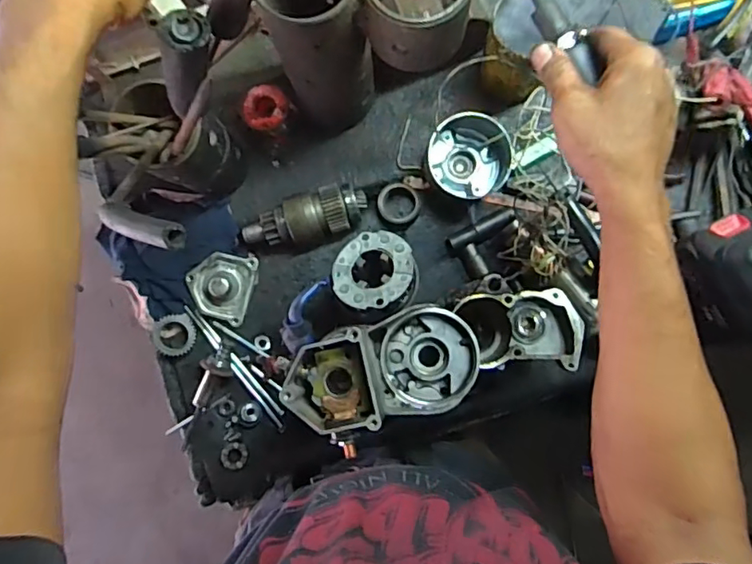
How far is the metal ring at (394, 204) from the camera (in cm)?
65.1
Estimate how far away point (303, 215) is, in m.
0.612
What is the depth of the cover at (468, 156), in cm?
61.7
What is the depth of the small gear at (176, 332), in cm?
64.5
